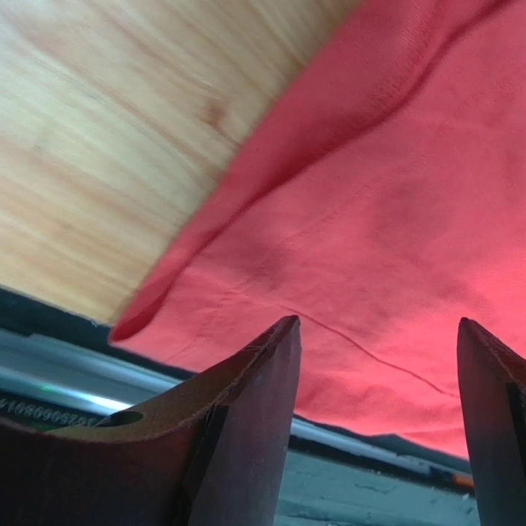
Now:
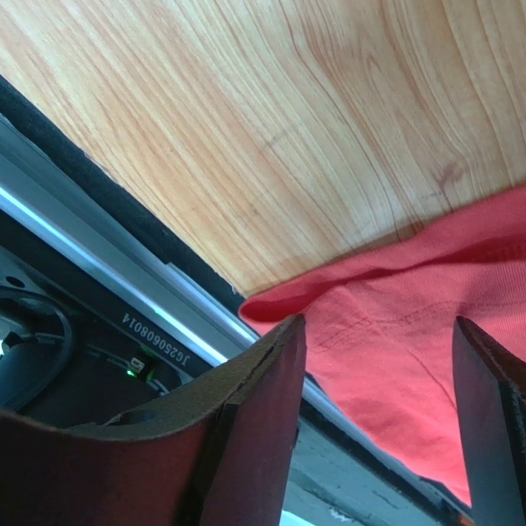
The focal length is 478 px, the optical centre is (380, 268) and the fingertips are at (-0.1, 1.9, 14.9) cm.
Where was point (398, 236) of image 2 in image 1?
[208, 193]
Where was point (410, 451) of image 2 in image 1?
[347, 412]
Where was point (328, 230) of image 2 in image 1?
[145, 216]
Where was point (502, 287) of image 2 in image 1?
[319, 198]
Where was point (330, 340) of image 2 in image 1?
[207, 327]
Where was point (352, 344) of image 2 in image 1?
[231, 324]
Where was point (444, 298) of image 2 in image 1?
[281, 236]
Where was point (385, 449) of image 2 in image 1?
[322, 421]
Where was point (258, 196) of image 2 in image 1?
[61, 208]
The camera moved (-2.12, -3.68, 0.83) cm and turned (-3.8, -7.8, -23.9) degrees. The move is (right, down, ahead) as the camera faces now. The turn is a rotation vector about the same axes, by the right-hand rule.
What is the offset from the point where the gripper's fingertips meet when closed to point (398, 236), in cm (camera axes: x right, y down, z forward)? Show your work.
Match in image 1: (208, 193)
Lens distortion: small
Without the rotation = (208, 193) rotated by (3.8, 7.8, 23.9) degrees = (325, 115)
Shift in y = 115 - 236 = -121 px
Pixels from centre = 115 - 268 = -153 px
Depth = (focal length * move down - pixels from centre * move ahead) / shift = (478 * (-3.68) - (-153) * 0.83) / (-121) = (-1759.04 - (-126.99)) / (-121) = -1632.05 / (-121) = 13.5 cm
Right of the camera = (x - centre x) * depth / focal length = (398 - 380) * 13.5 / 478 = 0.5 cm
Down from the camera = (y - centre y) * depth / focal length = (236 - 268) * 13.5 / 478 = -0.9 cm
Offset = (right, down, depth) - fingertips = (0.5, -0.9, 13.5) - (-0.1, 1.9, 14.9) = (0.6, -2.8, -1.4) cm
Is that point where the fingertips would close? no
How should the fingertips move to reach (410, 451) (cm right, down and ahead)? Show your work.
Match in image 1: (347, 412)
Lens distortion: small
Without the rotation = (347, 412) rotated by (3.8, 7.8, 23.9) degrees = (363, 366)
Shift in y = 366 - 451 = -85 px
Pixels from centre = 366 - 268 = 98 px
Depth = (focal length * move down - pixels from centre * move ahead) / shift = (478 * (-3.68) - 98 * 0.83) / (-85) = (-1759.04 - 81.34) / (-85) = -1840.38 / (-85) = 21.7 cm
Right of the camera = (x - centre x) * depth / focal length = (410 - 380) * 21.7 / 478 = 1.4 cm
Down from the camera = (y - centre y) * depth / focal length = (451 - 268) * 21.7 / 478 = 8.3 cm
Offset = (right, down, depth) - fingertips = (1.4, 8.3, 21.7) - (-0.1, 1.9, 14.9) = (1.5, 6.4, 6.8) cm
Is that point where the fingertips would close? no
